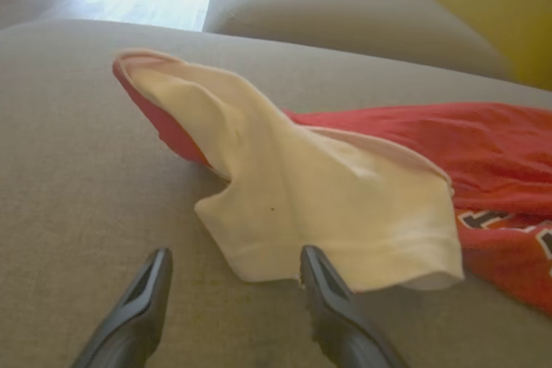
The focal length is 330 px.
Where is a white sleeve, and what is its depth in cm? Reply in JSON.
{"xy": [315, 200], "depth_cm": 11.8}
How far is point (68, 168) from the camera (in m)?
0.175
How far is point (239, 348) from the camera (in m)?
0.128
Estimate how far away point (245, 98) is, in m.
0.123
